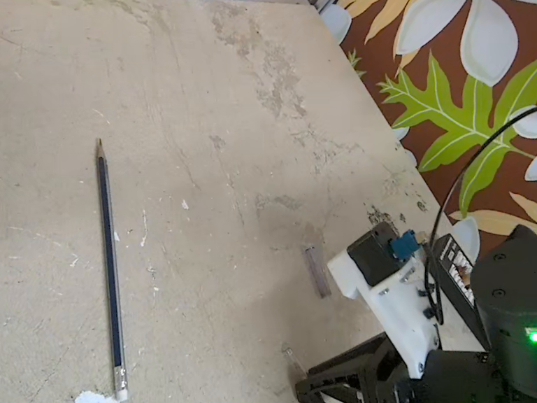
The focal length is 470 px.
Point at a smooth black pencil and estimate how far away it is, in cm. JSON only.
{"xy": [102, 166], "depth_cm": 37.2}
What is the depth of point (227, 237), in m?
0.42
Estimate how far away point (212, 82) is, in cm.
50.5
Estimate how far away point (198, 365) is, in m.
0.34
